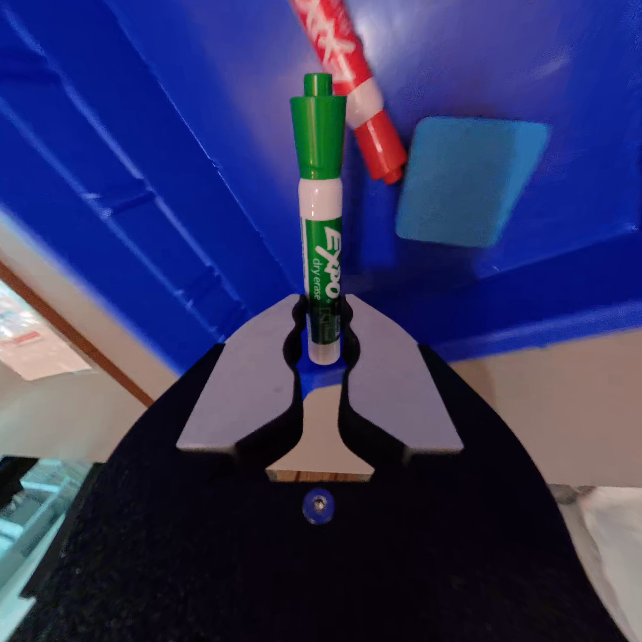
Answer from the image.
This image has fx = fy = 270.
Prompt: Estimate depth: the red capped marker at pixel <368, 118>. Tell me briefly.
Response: The z-distance from the camera to the red capped marker at pixel <368, 118> is 117 millimeters.

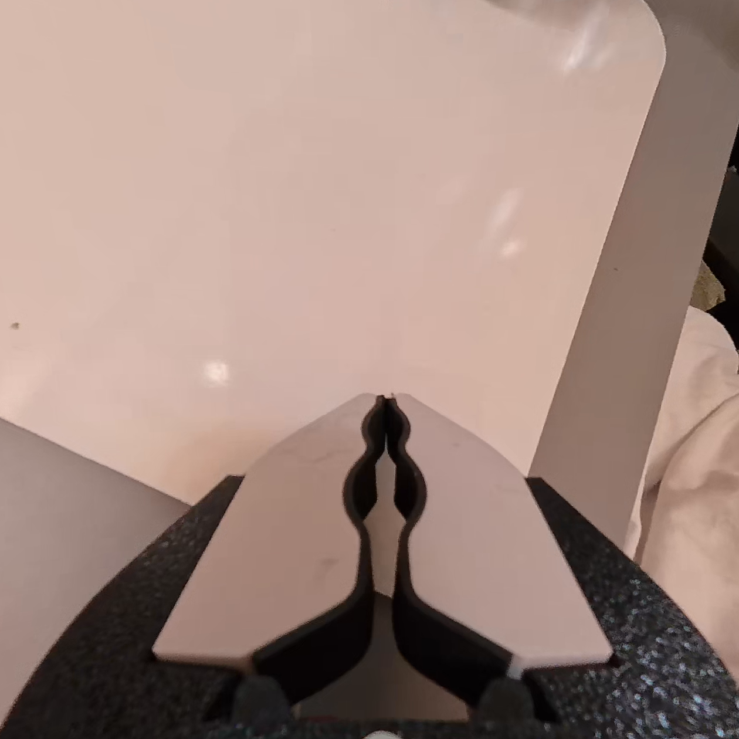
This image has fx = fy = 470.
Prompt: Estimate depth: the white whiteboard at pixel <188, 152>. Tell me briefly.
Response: The z-distance from the camera to the white whiteboard at pixel <188, 152> is 141 millimeters.

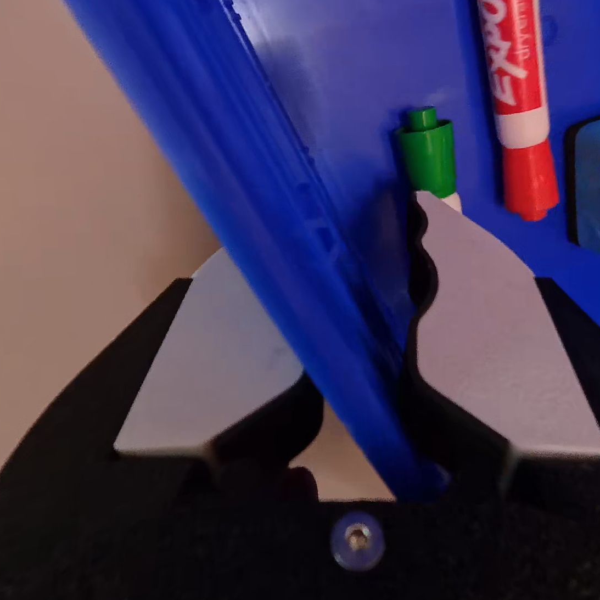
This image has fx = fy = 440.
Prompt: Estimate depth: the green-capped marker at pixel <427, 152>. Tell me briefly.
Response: The z-distance from the camera to the green-capped marker at pixel <427, 152> is 127 millimeters.

